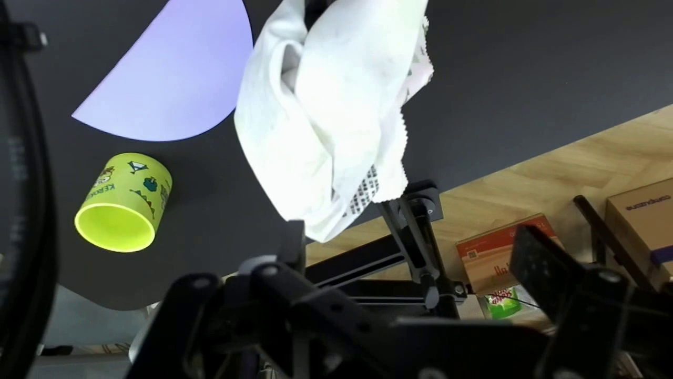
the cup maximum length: 13 centimeters
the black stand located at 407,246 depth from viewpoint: 33 centimeters
